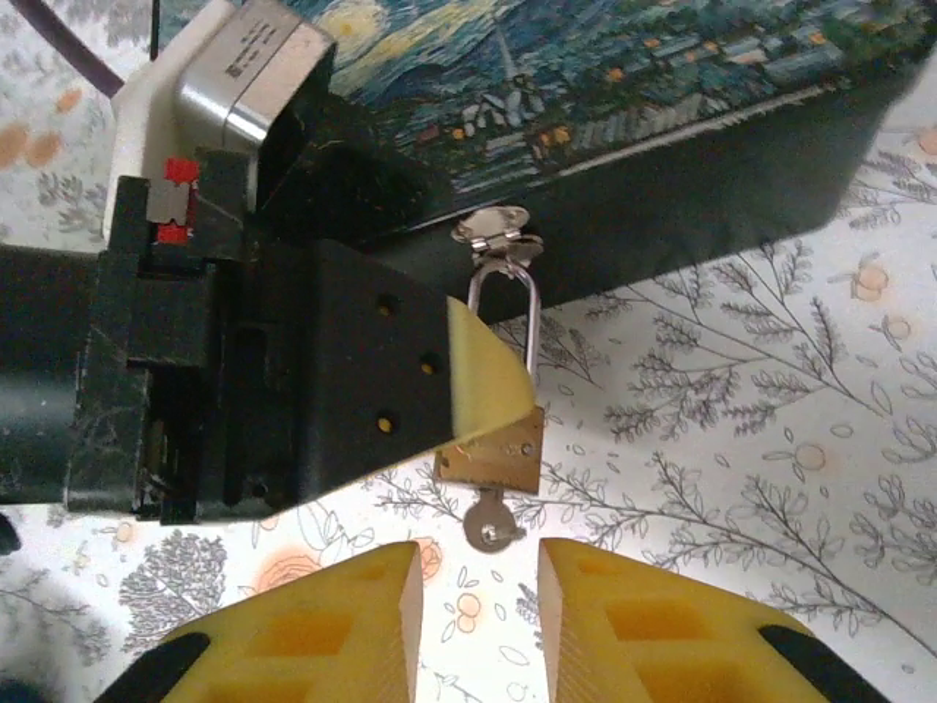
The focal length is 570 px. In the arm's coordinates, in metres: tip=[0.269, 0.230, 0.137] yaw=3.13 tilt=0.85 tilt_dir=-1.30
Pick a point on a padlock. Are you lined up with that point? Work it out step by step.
Padlock: at (494, 457)
Spot straight below the gripper: (584, 569)
Gap right in the image ~ -0.012 m
Gap up in the image ~ 0.028 m
Image right, in the arm's axes = (cos(yaw), sin(yaw)) = (cos(3.13), sin(3.13)) = (-1.000, 0.012)
Image up, in the arm's axes = (-sin(yaw), cos(yaw)) = (-0.012, -1.000)
Move = gap right * image right + gap up * image up = -0.012 * (-1.000, 0.012) + 0.028 * (-0.012, -1.000) = (0.012, -0.028) m
Target = tip + move = (0.269, 0.230) + (0.012, -0.028) = (0.281, 0.202) m
Distance to move = sqrt(0.012**2 + (-0.028)**2) = 0.030 m
Lined up (within 0.02 m)? 0.030 >= 0.02, so no
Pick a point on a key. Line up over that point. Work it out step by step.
Key: at (486, 523)
Spot straight below the gripper: (584, 569)
Gap right in the image ~ -0.016 m
Gap up in the image ~ 0.012 m
Image right, in the arm's axes = (cos(yaw), sin(yaw)) = (cos(3.13), sin(3.13)) = (-1.000, 0.012)
Image up, in the arm's axes = (-sin(yaw), cos(yaw)) = (-0.012, -1.000)
Move = gap right * image right + gap up * image up = -0.016 * (-1.000, 0.012) + 0.012 * (-0.012, -1.000) = (0.016, -0.012) m
Target = tip + move = (0.269, 0.230) + (0.016, -0.012) = (0.285, 0.218) m
Distance to move = sqrt(0.016**2 + (-0.012)**2) = 0.02000 m
Lined up already (within 0.02 m)? 0.02000 >= 0.02, so no
